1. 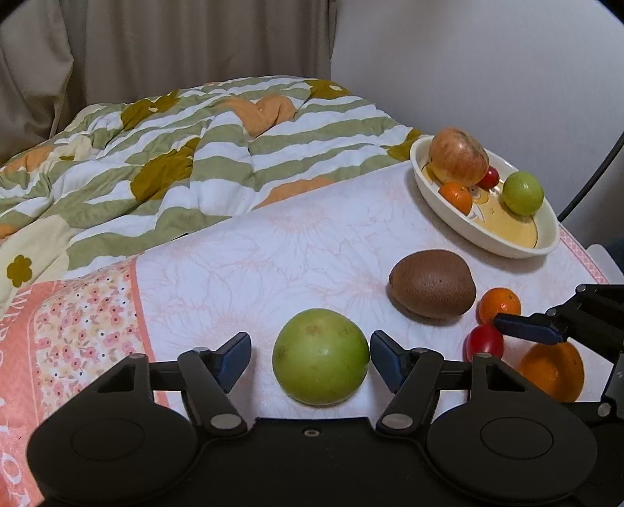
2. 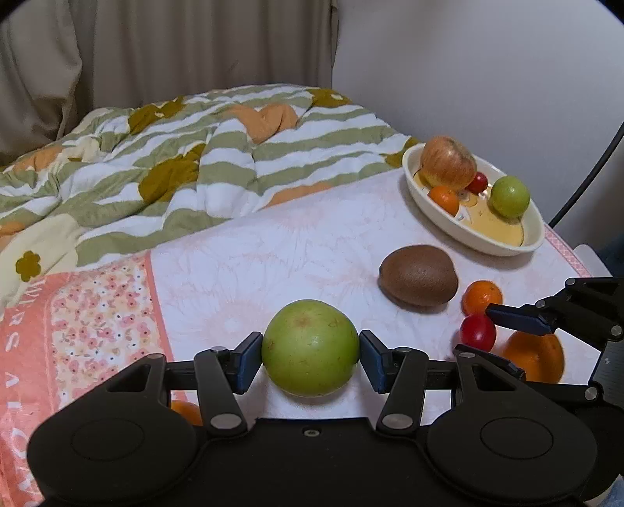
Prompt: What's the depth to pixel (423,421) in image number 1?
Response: About 2.4 inches.

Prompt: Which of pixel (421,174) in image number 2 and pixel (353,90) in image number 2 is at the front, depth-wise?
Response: Pixel (421,174) in image number 2.

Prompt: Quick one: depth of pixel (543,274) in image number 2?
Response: About 10.6 inches.

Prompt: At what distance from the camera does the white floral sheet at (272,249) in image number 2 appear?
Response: About 9.7 inches.

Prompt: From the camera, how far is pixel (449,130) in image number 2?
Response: About 32.2 inches.

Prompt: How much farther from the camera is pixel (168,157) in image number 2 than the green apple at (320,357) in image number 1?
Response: 19.8 inches.

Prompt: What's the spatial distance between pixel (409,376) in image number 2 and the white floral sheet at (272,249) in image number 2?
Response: About 7.2 inches.

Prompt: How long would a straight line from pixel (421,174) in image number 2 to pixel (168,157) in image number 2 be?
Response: About 24.1 inches.

